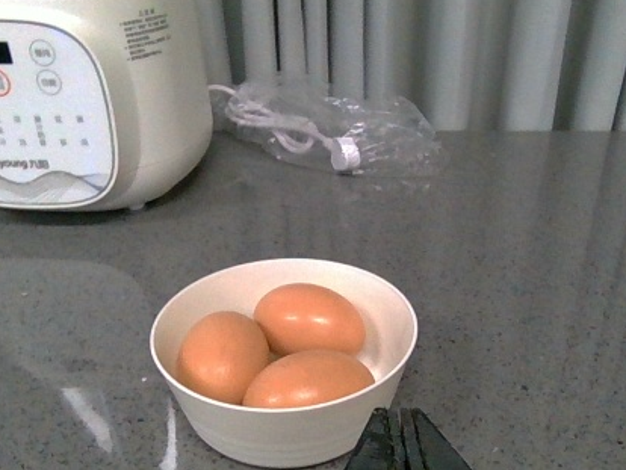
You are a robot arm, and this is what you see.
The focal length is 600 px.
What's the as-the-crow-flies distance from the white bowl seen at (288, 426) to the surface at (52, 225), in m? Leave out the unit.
0.346
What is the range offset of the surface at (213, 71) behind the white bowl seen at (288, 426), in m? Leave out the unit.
0.484
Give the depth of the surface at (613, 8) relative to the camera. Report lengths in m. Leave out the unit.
0.666
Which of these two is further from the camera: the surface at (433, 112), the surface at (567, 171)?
surface at (433, 112)
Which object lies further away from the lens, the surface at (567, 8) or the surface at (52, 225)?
surface at (567, 8)
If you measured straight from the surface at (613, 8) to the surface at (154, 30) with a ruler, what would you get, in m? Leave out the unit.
0.500
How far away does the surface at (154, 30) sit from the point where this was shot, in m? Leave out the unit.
0.455
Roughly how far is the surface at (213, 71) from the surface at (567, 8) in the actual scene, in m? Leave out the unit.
0.397
